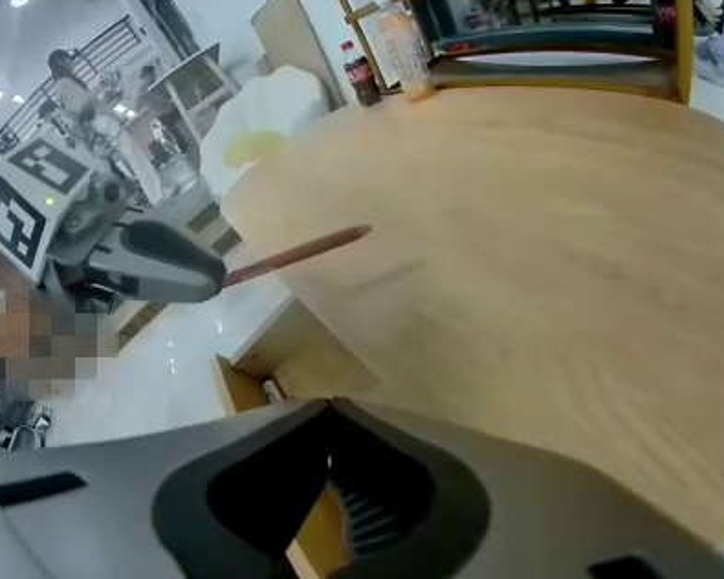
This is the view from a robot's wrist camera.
### Camera distance of the surface at 153,118?
(A) 129.0 inches (B) 42.1 inches (C) 73.7 inches
C

### Verify: the surface at 340,123 has smaller depth from the camera than the surface at 561,196.
(A) Yes (B) No
B

### How far is the surface at 319,116 from where the picture was taken?
(A) 47.9 inches (B) 28.8 inches (C) 79.8 inches
A

### I'm wondering how far the surface at 449,266 is from the surface at 319,116.
(A) 106.1 inches (B) 52.3 inches
B

